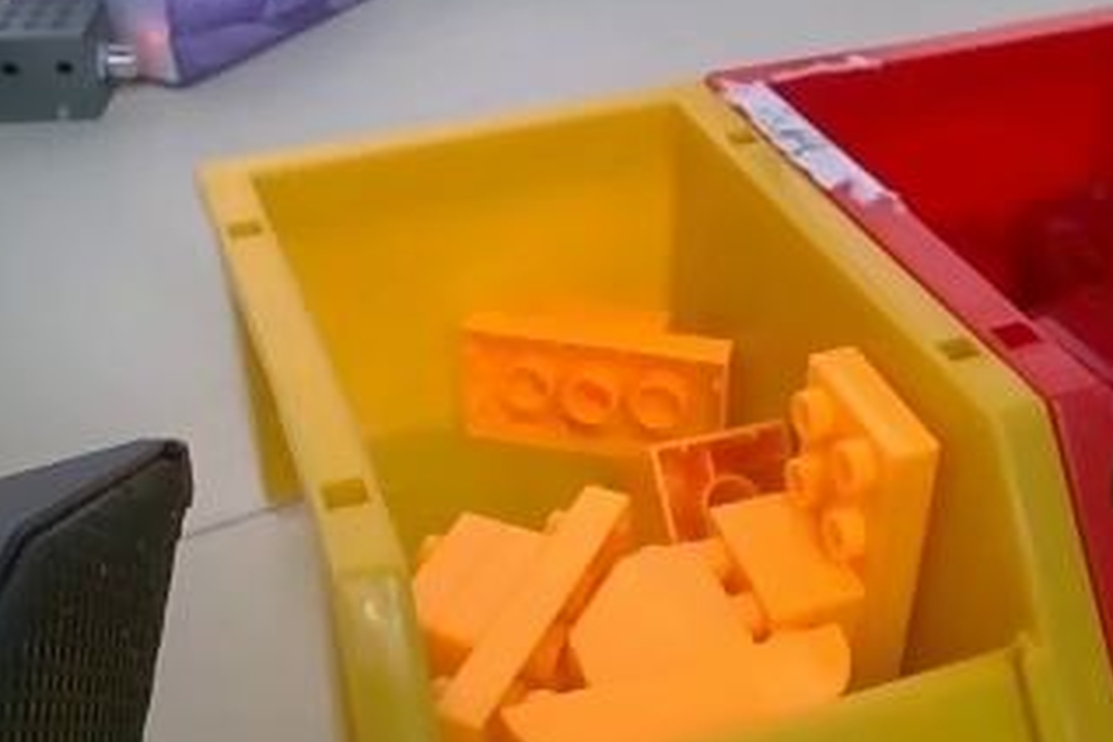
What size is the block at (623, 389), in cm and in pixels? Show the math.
True span ≈ 6.2 cm
Endpoints: (463, 378), (725, 397)
Span in the image = √((725 - 463)² + (397 - 378)²) = 263 px
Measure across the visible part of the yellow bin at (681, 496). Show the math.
True span ≈ 11.2 cm
Endpoints: (330, 593), (1035, 399)
Span in the image = √((1035 - 330)² + (593 - 399)²) = 731 px
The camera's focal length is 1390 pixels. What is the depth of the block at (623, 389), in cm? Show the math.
Distance = focal length · true span / span in the image = 1390 · 6.2 / 263 = 32.8 cm
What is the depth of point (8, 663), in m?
0.071
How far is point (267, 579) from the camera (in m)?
0.293
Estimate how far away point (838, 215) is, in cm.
26.8
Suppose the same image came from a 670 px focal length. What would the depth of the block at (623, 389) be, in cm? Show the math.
Distance = focal length · true span / span in the image = 670 · 6.2 / 263 = 15.8 cm
